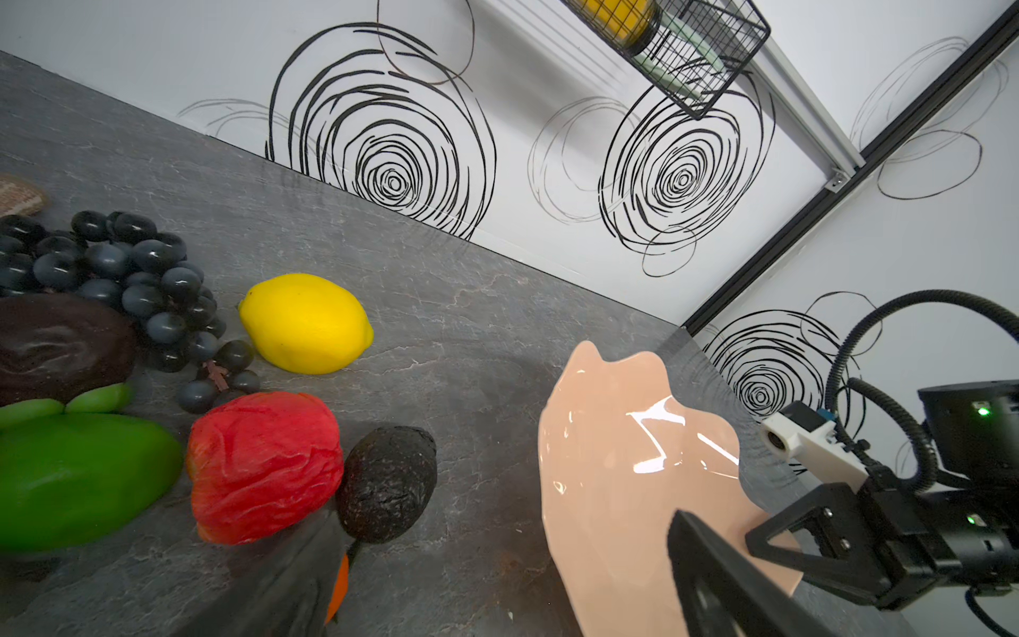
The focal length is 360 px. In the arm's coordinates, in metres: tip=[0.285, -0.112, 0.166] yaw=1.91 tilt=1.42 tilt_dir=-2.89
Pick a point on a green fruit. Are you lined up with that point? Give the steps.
Green fruit: pixel (86, 467)
Where the gripper would land, going straight down: below the image
Gap right in the image ≈ -0.133 m
Gap up in the image ≈ 0.043 m
Image right, in the arm's axes = (cos(yaw), sin(yaw)) = (cos(1.91), sin(1.91)) = (-0.333, 0.943)
Image up, in the arm's axes = (-sin(yaw), cos(yaw)) = (-0.943, -0.333)
Move = gap right × image right + gap up × image up = -0.133 × (-0.333, 0.943) + 0.043 × (-0.943, -0.333) = (0.004, -0.140) m
New position = tip + move = (0.285, -0.112) + (0.004, -0.140) = (0.289, -0.252) m
Distance to move = √(0.004² + (-0.140)²) = 0.140 m
Lined up (within 0.02 m)? 0.140 ≥ 0.02, so no
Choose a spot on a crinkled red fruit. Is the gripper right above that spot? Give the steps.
Crinkled red fruit: pixel (263, 445)
Where the gripper would land, going straight down: below the image
Gap right in the image ≈ -0.074 m
Gap up in the image ≈ 0.060 m
Image right, in the arm's axes = (cos(yaw), sin(yaw)) = (cos(1.91), sin(1.91)) = (-0.333, 0.943)
Image up, in the arm's axes = (-sin(yaw), cos(yaw)) = (-0.943, -0.333)
Move = gap right × image right + gap up × image up = -0.074 × (-0.333, 0.943) + 0.060 × (-0.943, -0.333) = (-0.032, -0.090) m
New position = tip + move = (0.285, -0.112) + (-0.032, -0.090) = (0.253, -0.202) m
Distance to move = √((-0.032)² + (-0.090)²) = 0.096 m
Lined up (within 0.02 m)? 0.096 ≥ 0.02, so no
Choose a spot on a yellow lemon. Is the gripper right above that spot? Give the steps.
Yellow lemon: pixel (302, 317)
Where the gripper would land, going straight down: below the image
Gap right in the image ≈ -0.096 m
Gap up in the image ≈ 0.158 m
Image right, in the arm's axes = (cos(yaw), sin(yaw)) = (cos(1.91), sin(1.91)) = (-0.333, 0.943)
Image up, in the arm's axes = (-sin(yaw), cos(yaw)) = (-0.943, -0.333)
Move = gap right × image right + gap up × image up = -0.096 × (-0.333, 0.943) + 0.158 × (-0.943, -0.333) = (-0.117, -0.143) m
New position = tip + move = (0.285, -0.112) + (-0.117, -0.143) = (0.168, -0.255) m
Distance to move = √((-0.117)² + (-0.143)²) = 0.185 m
Lined up (within 0.02 m)? 0.185 ≥ 0.02, so no
